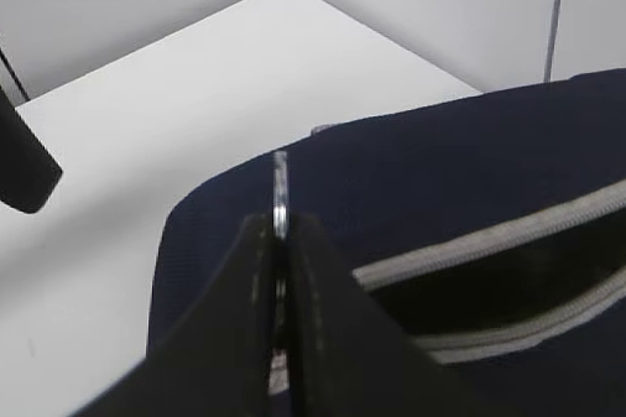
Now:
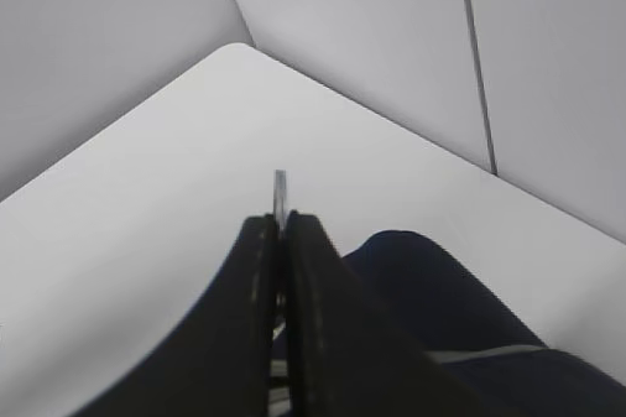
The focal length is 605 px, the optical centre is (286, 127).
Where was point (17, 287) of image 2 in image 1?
[66, 168]
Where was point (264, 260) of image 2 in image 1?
on the gripper
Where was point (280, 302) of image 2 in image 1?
on the gripper
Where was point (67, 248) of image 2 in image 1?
[116, 140]
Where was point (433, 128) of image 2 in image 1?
[486, 78]
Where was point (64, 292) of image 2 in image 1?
[115, 177]
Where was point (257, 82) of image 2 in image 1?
[310, 21]
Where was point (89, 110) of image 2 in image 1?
[141, 23]
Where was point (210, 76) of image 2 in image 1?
[262, 10]
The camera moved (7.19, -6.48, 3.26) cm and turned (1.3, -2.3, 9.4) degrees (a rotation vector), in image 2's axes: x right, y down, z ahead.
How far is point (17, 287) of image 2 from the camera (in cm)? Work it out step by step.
Same point in image 1: (66, 168)
Lens distortion: small
Without the rotation = (66, 168) rotated by (-1.3, 2.3, -9.4) degrees = (103, 214)
Disparity in x = 103 - 17 = 86 px
Pixels from centre = 103 - 286 = -183 px
Depth = (focal length * move right - pixels from centre * move ahead) / disparity = (605 * 7.19 - (-183) * 3.26) / 86 = (4349.95 - (-596.58)) / 86 = 4946.53 / 86 = 57.5 cm
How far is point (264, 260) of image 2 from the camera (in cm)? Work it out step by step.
Same point in image 1: it moves with the camera, so can't triangulate
Depth: about 9.6 cm
